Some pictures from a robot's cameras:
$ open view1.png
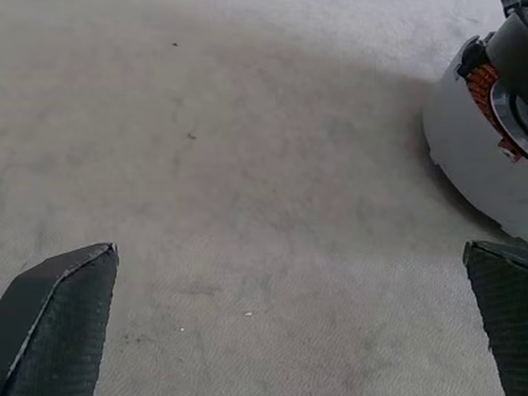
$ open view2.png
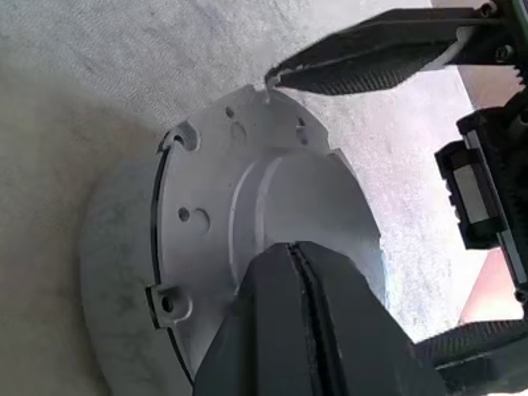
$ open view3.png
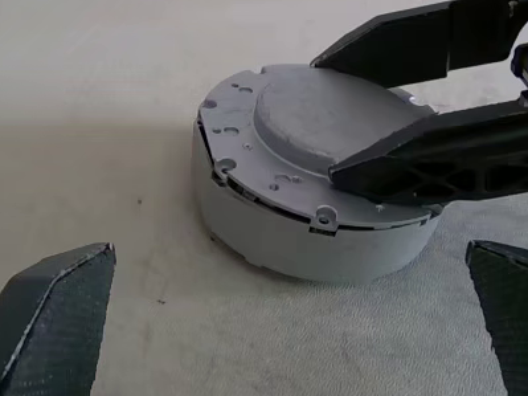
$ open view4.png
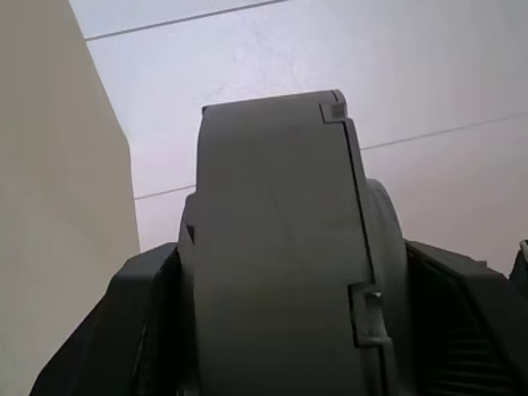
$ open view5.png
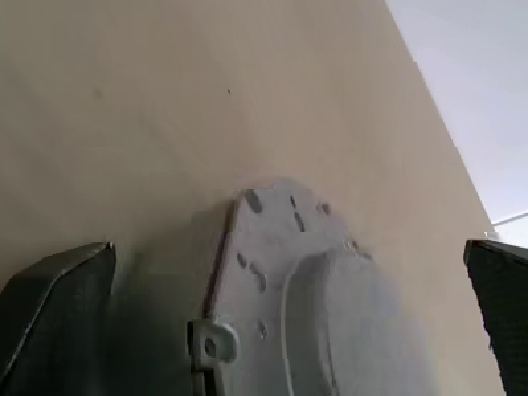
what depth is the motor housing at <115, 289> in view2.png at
9.9 centimetres
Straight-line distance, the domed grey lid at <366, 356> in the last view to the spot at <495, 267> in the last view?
3.1 centimetres
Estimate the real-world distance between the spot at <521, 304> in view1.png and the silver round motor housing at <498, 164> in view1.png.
8.2 centimetres
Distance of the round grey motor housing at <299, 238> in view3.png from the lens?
16.4 centimetres
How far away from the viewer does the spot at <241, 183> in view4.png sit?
8.8 centimetres
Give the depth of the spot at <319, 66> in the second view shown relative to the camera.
14.2 centimetres
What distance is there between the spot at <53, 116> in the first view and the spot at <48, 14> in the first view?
5.3 centimetres
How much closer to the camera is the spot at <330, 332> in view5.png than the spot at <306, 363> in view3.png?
6.2 centimetres
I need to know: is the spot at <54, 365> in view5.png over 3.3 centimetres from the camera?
Yes
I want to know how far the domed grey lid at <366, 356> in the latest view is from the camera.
10.4 centimetres
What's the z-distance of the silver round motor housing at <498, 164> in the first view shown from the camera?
15.7 centimetres
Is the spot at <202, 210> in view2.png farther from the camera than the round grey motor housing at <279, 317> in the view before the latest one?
Yes
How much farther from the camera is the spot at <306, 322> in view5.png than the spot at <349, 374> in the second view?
3.5 centimetres
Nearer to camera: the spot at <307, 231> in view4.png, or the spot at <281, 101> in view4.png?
The spot at <307, 231> in view4.png
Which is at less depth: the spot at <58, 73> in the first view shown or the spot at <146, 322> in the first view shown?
The spot at <146, 322> in the first view shown
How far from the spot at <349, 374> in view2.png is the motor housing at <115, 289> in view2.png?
5.5 centimetres
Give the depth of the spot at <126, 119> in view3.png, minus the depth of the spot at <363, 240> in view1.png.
8.8 centimetres
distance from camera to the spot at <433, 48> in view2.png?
14.9 centimetres
